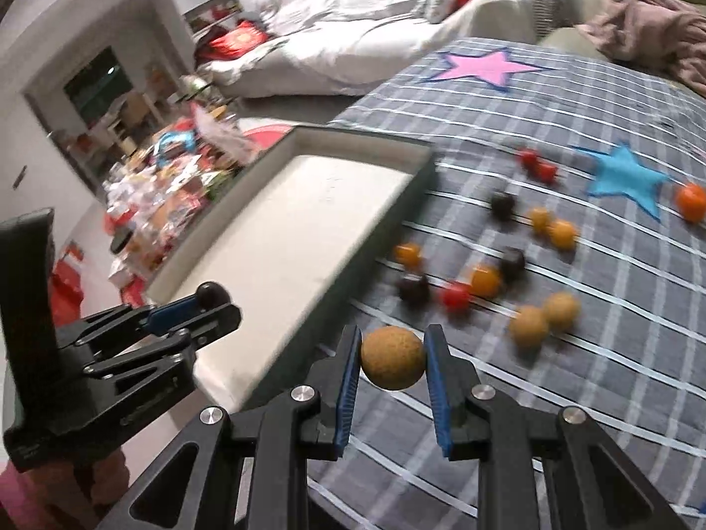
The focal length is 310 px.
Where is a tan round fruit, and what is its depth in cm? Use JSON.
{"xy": [394, 357], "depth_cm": 10.2}
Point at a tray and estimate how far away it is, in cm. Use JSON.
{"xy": [309, 217], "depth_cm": 29.7}
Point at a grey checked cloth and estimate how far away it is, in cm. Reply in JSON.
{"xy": [623, 367], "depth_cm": 15.1}
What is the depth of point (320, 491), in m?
0.15
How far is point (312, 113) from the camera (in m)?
1.65
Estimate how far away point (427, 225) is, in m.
0.26
